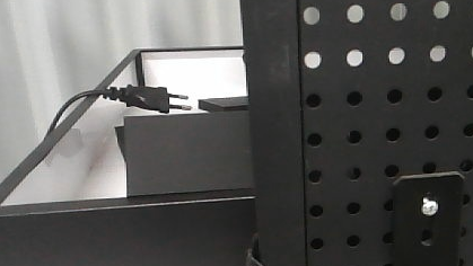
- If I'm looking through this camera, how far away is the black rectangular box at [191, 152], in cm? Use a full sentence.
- From the look of it, the black rectangular box at [191, 152] is 27.2 cm from the camera.
